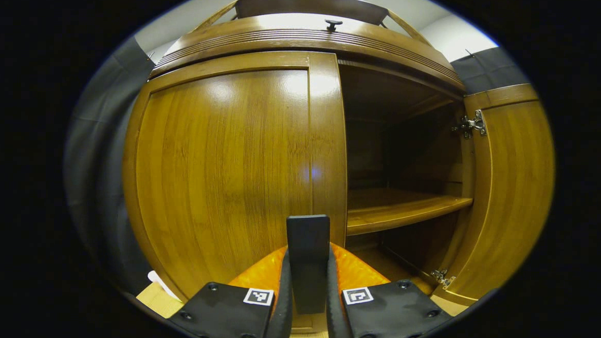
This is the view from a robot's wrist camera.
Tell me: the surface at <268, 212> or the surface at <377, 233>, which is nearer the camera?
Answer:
surface at <268, 212>
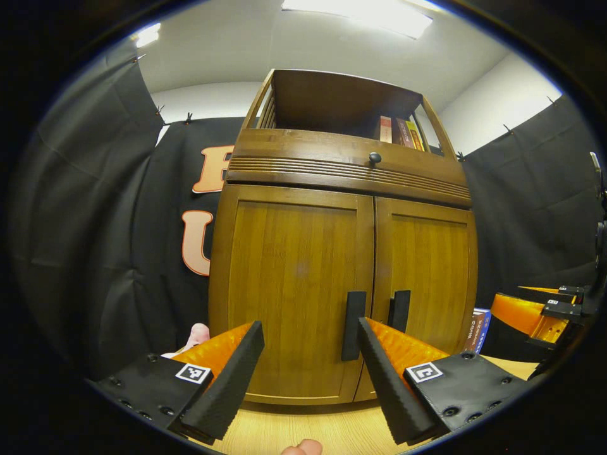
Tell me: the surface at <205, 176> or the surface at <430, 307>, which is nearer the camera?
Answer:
surface at <430, 307>
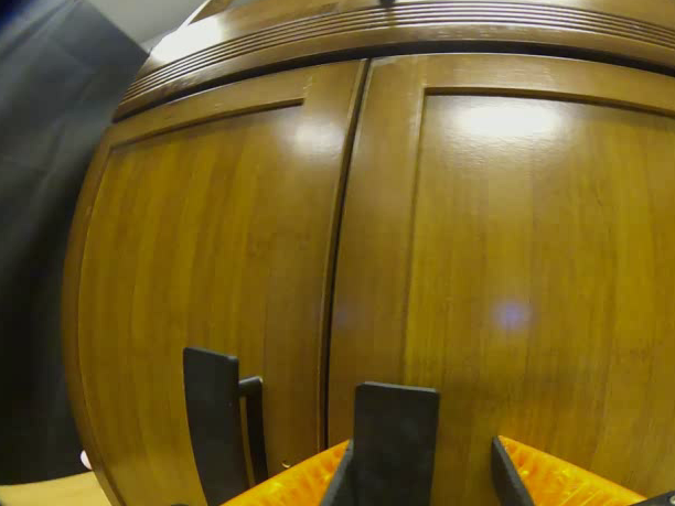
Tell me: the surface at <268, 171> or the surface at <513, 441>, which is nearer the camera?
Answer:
surface at <513, 441>
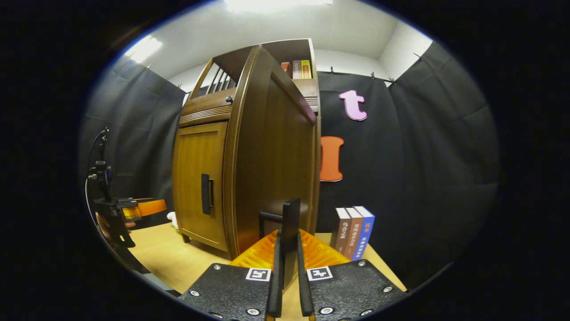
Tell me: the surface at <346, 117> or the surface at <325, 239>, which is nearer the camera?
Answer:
surface at <325, 239>
